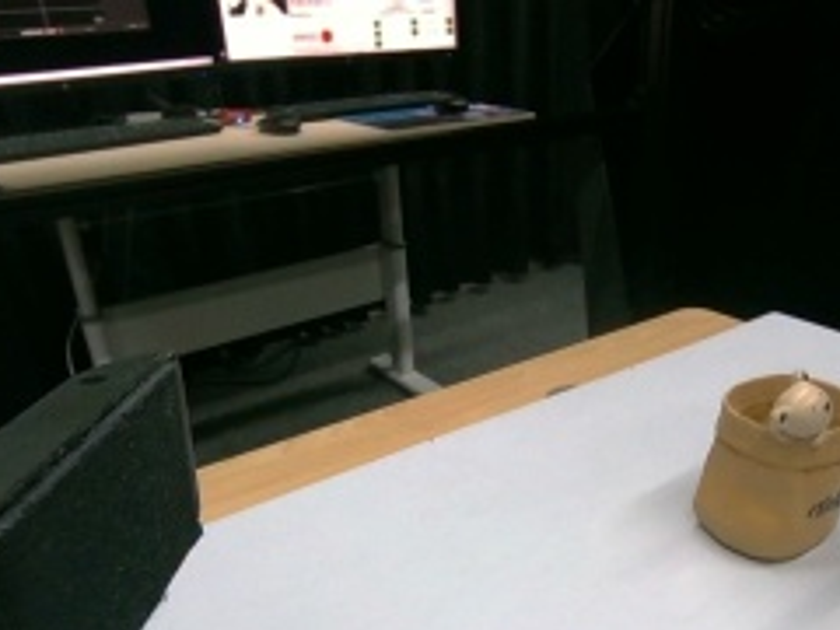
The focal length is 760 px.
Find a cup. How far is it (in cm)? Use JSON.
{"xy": [778, 474], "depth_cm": 39.0}
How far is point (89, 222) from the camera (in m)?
1.857
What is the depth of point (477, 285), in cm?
279.2
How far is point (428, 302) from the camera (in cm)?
268.9
